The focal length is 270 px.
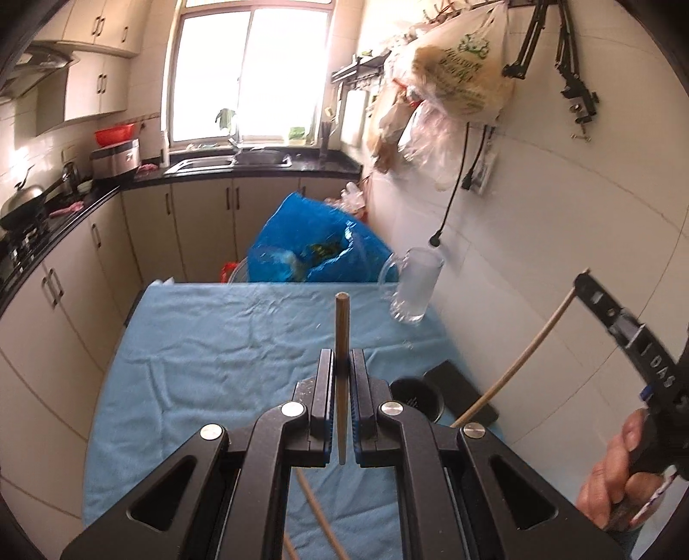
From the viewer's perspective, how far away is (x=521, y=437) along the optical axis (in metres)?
0.426

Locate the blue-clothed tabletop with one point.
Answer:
(206, 357)

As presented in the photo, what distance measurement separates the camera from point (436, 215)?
0.770 metres

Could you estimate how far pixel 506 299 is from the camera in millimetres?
516

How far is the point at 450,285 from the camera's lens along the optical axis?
2.376 feet

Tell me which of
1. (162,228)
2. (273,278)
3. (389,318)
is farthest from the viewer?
(162,228)

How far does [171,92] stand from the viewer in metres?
1.224

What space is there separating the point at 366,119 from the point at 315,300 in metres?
1.169

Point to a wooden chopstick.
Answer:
(342,344)

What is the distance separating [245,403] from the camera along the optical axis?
0.370 metres

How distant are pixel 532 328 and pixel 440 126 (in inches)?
21.93

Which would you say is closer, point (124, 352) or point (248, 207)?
point (124, 352)

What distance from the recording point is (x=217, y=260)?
4.953 ft

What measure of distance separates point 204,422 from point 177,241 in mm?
1386

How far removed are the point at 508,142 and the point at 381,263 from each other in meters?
0.520

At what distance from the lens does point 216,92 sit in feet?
4.467

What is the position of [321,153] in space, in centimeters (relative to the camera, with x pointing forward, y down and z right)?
(168.5, -94.8, -14.8)

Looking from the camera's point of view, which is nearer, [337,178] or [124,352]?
[124,352]

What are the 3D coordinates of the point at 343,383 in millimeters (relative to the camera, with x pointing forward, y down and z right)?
(121, 45, 1)
